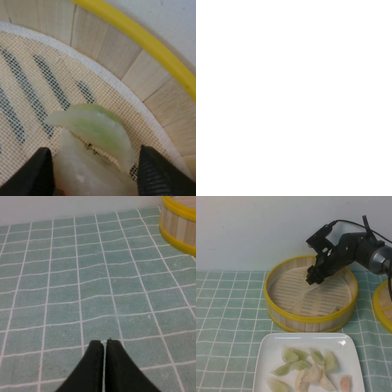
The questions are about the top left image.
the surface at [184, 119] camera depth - 0.113 m
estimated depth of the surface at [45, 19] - 0.125 m
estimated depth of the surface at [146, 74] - 0.116 m
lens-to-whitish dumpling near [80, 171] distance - 0.114 m
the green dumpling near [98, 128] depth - 0.122 m
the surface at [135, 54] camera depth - 0.112 m
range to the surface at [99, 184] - 0.110 m
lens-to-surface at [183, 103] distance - 0.109 m
